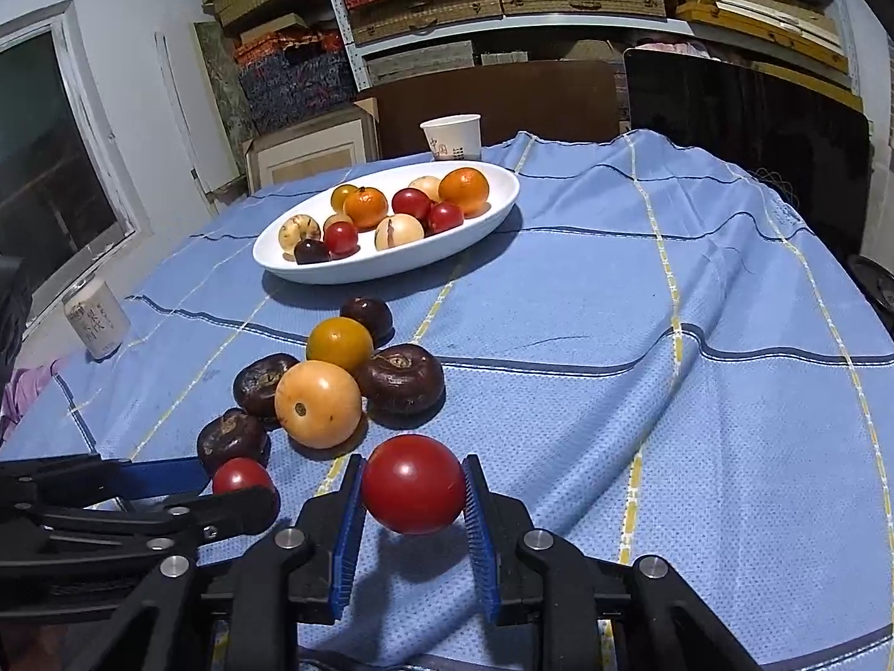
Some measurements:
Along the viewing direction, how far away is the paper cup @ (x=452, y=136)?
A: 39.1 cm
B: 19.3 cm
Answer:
A
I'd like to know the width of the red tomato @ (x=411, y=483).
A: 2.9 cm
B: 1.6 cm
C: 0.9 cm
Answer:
A
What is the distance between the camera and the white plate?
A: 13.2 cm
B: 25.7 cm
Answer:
B
